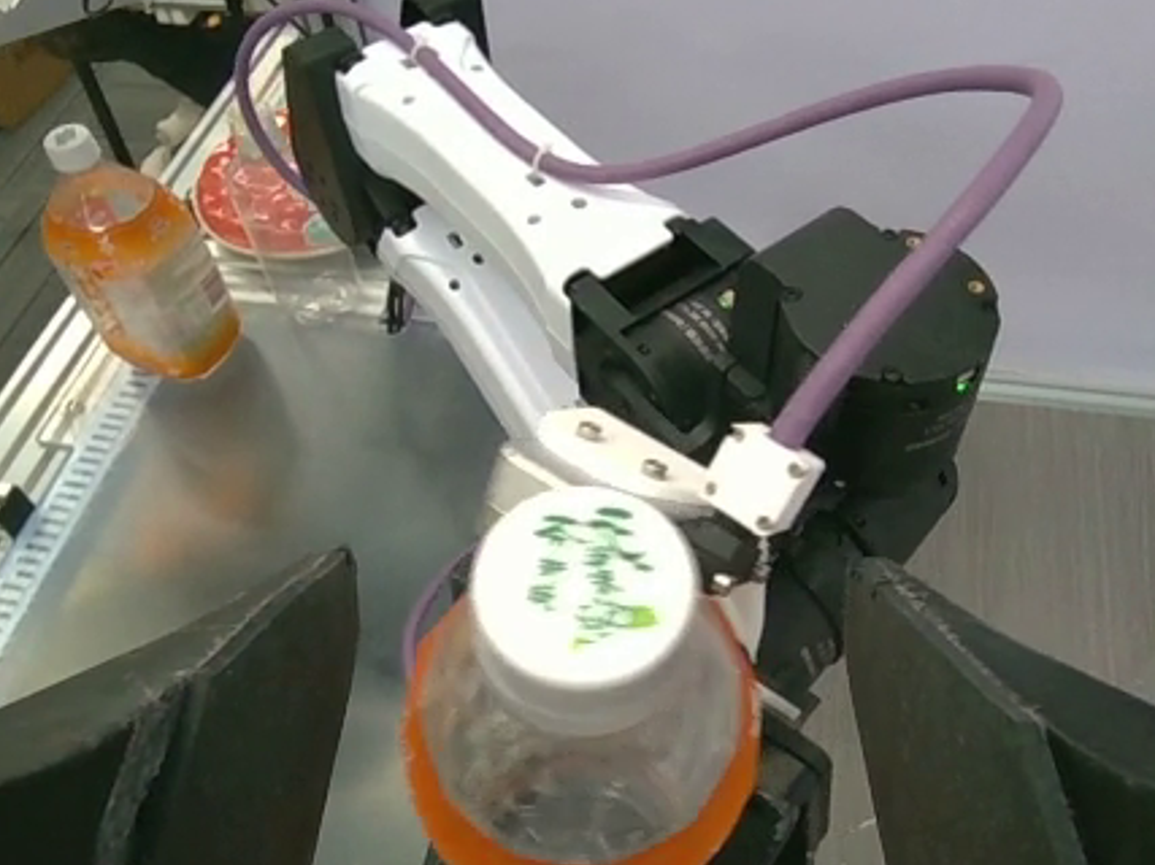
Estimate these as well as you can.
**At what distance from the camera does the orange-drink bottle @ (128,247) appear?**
0.723 metres

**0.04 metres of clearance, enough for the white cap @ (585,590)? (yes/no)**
yes

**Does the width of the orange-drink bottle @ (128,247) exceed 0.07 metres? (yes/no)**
yes

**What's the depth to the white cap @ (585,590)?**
0.134 metres

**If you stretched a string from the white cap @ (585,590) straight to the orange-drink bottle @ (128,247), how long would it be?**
0.693 metres

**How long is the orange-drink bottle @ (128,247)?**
0.204 metres

